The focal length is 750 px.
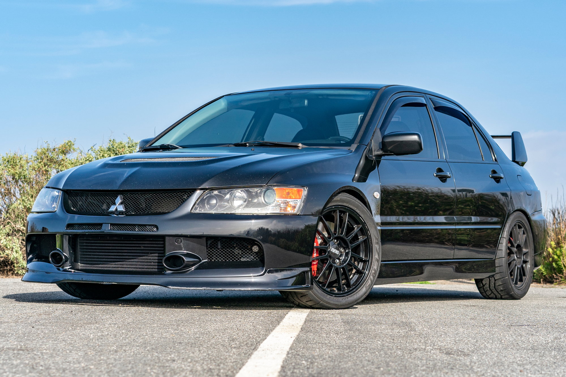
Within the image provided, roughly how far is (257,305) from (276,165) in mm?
1100

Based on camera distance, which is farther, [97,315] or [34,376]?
[97,315]

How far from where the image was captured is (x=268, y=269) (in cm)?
471

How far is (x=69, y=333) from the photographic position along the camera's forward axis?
3.81 meters

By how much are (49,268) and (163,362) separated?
2.38 meters

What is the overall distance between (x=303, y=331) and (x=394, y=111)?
2.68 meters

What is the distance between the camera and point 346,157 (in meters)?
5.32

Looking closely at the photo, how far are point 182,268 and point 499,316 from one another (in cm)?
222

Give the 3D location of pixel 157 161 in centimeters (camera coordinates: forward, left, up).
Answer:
(516, 86, 18)

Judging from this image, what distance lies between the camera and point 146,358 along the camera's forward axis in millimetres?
3160

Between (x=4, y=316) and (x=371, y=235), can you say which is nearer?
(x=4, y=316)

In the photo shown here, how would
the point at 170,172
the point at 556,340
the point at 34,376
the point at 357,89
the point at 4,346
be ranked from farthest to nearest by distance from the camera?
the point at 357,89, the point at 170,172, the point at 556,340, the point at 4,346, the point at 34,376

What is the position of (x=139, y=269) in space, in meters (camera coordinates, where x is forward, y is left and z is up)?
(4.84, 0.92, -0.52)

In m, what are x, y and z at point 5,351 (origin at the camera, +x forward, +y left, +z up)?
(3.30, 1.22, -0.71)

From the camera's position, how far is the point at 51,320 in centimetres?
432

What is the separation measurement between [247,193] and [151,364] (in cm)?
187

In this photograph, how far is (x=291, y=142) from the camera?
575cm

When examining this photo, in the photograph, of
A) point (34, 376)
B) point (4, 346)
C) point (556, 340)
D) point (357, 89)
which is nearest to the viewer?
point (34, 376)

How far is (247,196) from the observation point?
15.6 feet

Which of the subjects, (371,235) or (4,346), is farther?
(371,235)

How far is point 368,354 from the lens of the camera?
11.1 feet

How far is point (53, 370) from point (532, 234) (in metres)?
5.85

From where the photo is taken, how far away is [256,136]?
20.2ft
